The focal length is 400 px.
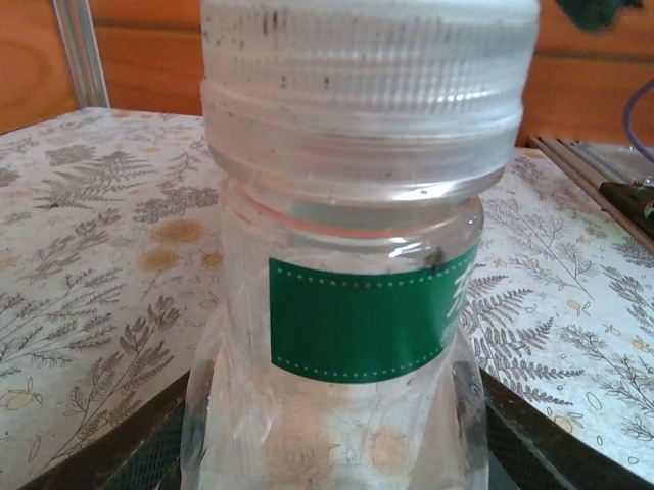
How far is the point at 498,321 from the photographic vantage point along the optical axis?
0.244m

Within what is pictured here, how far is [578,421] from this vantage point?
185mm

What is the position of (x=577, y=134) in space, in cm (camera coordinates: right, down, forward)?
(39.4, -17.3, 62.2)

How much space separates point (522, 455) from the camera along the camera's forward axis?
0.061 meters

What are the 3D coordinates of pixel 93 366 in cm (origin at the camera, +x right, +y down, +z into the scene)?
(-11.6, 6.1, 19.6)

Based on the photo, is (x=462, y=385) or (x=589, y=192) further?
(x=589, y=192)

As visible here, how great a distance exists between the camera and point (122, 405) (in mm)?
178

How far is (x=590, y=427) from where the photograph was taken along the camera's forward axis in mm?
183

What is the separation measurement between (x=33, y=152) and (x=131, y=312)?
343 mm

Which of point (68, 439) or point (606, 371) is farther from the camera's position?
point (606, 371)

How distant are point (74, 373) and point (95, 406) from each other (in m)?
0.027

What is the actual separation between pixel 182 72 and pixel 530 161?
54.5 centimetres

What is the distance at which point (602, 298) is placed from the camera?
10.65 inches

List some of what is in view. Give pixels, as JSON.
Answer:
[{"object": "white ribbed cap", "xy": [368, 83]}]

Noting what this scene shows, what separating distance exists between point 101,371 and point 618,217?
17.57 inches

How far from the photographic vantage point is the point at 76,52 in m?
0.635

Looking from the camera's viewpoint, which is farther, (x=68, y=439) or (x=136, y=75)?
(x=136, y=75)

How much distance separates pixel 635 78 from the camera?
0.574 metres
